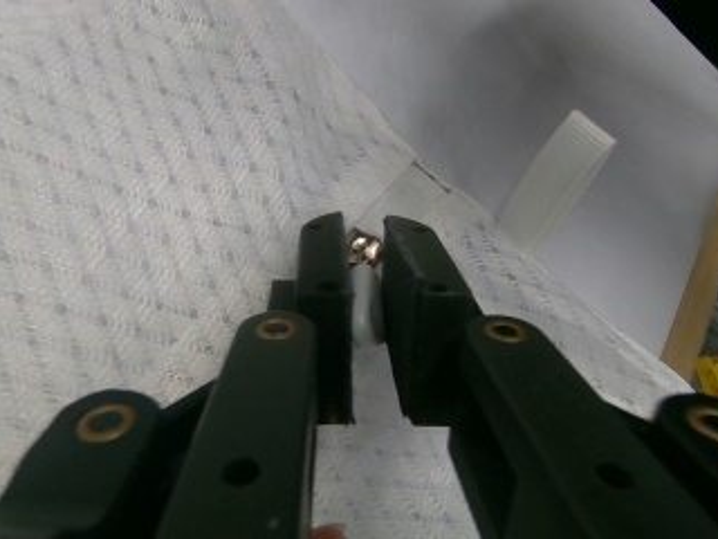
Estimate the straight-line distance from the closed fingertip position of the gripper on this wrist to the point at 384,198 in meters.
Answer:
0.032

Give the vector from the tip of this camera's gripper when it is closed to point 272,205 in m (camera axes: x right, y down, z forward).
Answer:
(-0.025, -0.018, 0.010)

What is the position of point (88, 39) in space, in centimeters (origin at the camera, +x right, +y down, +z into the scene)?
(-6.6, -5.6, 11.4)

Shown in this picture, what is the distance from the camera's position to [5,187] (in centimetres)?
9.6

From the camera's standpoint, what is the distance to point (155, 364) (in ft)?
0.322

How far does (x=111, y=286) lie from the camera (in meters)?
0.099

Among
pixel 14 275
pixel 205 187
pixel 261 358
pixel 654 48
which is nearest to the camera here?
pixel 261 358

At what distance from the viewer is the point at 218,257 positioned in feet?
0.365

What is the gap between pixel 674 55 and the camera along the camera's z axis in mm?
243

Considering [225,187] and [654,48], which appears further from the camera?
[654,48]

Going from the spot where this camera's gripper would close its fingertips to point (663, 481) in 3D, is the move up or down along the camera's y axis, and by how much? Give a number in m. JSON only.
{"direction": "down", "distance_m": 0.019}

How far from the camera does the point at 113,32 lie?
11.8 cm

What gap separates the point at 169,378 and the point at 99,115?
0.208 feet

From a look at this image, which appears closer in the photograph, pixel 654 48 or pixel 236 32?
pixel 236 32

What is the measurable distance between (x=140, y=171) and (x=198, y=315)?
37 millimetres

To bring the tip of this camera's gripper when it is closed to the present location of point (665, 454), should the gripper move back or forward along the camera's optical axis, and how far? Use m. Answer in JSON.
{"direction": "back", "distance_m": 0.052}

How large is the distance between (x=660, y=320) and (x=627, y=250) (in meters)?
0.026

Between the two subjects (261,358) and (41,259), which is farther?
(41,259)

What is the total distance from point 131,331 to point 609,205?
16.3cm

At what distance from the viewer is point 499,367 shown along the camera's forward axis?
6.7 centimetres

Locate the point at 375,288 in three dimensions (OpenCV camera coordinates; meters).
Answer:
(0.004, 0.004, 0.110)

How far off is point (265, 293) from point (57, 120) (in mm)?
61

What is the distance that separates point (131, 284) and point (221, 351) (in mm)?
24

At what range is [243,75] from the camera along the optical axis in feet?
0.425

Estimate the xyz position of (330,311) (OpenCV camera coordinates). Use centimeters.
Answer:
(-0.5, 0.7, 8.2)

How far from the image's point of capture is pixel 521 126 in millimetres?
175

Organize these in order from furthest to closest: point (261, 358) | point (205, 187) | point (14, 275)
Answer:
point (205, 187), point (14, 275), point (261, 358)
